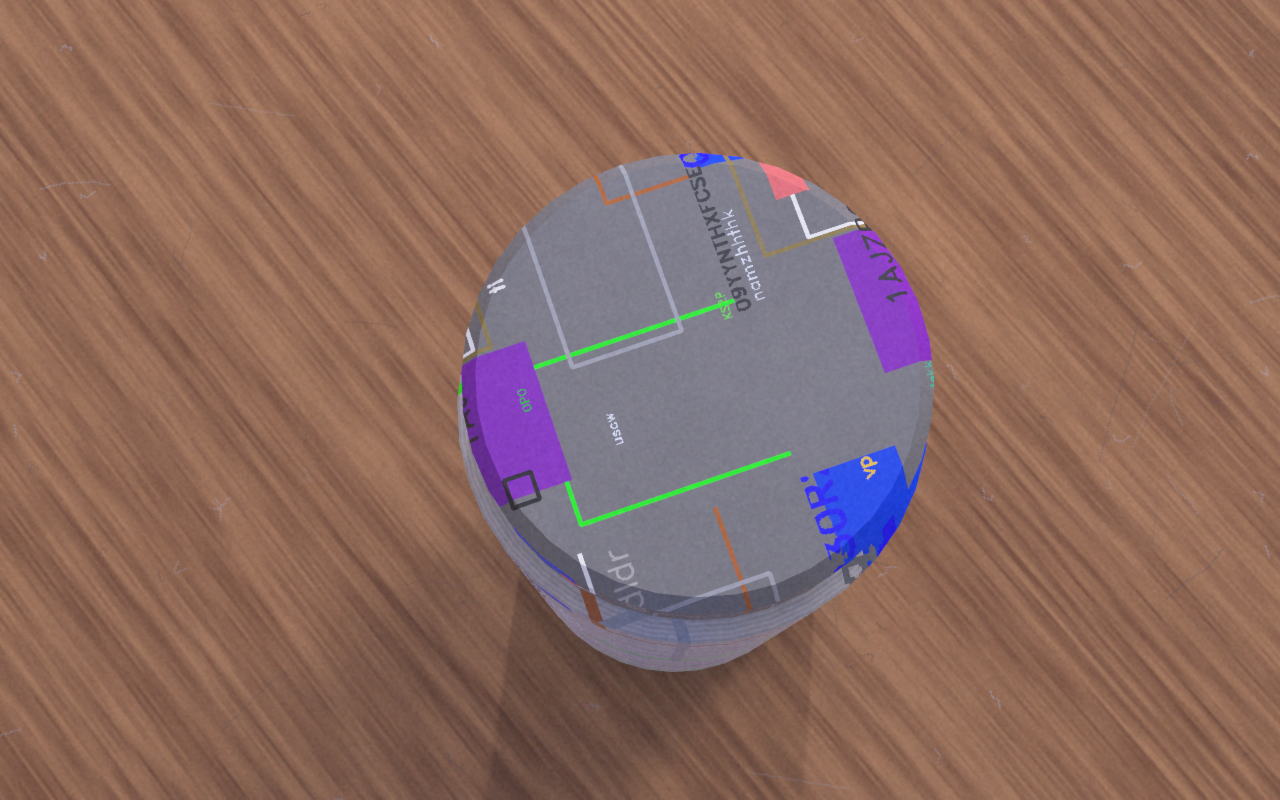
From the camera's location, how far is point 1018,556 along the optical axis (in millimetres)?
340

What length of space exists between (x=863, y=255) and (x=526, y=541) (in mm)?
56

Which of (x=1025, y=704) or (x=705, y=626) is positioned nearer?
(x=705, y=626)

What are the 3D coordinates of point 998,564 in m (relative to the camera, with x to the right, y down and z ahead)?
(0.080, 0.037, 0.340)

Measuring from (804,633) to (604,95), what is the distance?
0.135m

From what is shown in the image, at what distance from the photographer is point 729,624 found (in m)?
0.203

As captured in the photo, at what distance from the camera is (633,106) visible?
362 mm

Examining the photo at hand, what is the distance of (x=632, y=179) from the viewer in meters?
0.197

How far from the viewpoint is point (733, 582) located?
0.187m

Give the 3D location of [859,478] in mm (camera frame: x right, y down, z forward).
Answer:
(27, 10, 189)

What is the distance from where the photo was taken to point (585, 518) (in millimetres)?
188

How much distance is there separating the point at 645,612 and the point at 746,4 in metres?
0.213

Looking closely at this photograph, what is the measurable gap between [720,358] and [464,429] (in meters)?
0.040

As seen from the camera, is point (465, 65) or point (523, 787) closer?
point (523, 787)

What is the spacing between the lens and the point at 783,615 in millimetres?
204

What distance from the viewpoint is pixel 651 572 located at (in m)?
0.187

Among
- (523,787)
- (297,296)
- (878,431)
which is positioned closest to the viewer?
(878,431)

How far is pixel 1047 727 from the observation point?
33.2 cm

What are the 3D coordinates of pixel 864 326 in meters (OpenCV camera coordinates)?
(0.029, -0.009, 0.193)

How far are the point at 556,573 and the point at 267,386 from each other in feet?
0.538

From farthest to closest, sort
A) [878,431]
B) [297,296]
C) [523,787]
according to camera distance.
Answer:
[297,296], [523,787], [878,431]

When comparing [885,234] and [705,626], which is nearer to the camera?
[705,626]

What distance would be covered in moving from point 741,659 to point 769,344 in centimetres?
15.6
